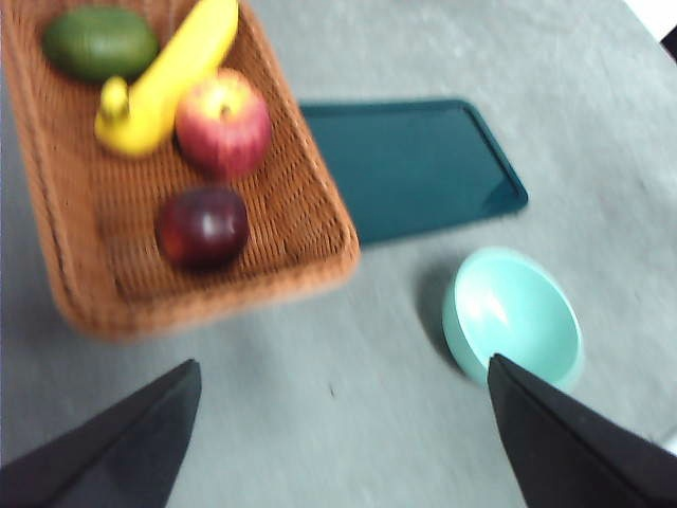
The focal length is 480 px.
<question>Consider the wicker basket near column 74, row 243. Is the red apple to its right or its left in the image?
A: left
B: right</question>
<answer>B</answer>
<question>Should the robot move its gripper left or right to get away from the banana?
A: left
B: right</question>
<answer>B</answer>
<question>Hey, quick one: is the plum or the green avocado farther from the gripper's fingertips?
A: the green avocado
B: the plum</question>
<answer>A</answer>
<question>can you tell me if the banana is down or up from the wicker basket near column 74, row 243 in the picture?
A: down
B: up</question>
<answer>B</answer>
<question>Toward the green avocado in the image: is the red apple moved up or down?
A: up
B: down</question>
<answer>A</answer>
